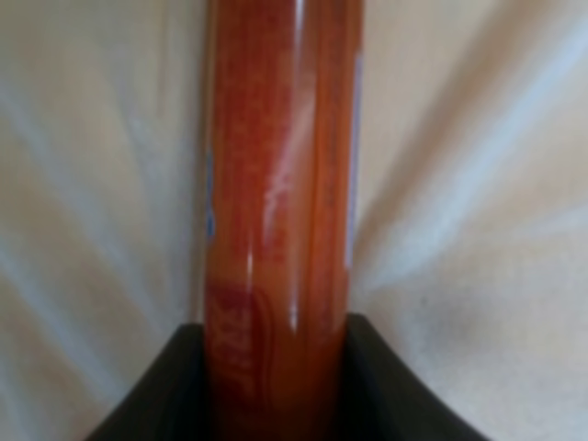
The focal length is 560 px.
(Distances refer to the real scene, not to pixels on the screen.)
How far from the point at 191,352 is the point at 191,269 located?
0.137 feet

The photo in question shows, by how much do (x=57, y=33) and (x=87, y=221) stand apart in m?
0.045

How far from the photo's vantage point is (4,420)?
14.6 centimetres

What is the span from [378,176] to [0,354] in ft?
0.342

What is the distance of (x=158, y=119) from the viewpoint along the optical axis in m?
0.136

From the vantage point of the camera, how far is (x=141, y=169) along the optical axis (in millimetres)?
137

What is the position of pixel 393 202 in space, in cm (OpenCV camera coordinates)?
(2.3, -0.7, 13.7)

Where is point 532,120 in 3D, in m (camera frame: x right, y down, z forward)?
(0.055, -0.027, 0.135)

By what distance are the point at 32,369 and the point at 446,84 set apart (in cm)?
12.4

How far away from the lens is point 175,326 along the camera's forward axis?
14.1cm

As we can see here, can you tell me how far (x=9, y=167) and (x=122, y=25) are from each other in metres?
0.044

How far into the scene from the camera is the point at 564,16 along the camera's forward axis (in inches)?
5.18

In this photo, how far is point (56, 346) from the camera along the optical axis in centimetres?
14.3

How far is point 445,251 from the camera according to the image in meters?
0.139

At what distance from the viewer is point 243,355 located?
0.098 meters

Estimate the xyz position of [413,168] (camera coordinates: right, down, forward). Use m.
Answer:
(0.028, -0.015, 0.136)

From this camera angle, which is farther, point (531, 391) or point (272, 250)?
point (531, 391)

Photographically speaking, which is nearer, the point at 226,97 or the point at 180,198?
the point at 226,97

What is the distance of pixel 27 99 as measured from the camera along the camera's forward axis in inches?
5.36

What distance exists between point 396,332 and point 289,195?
60mm
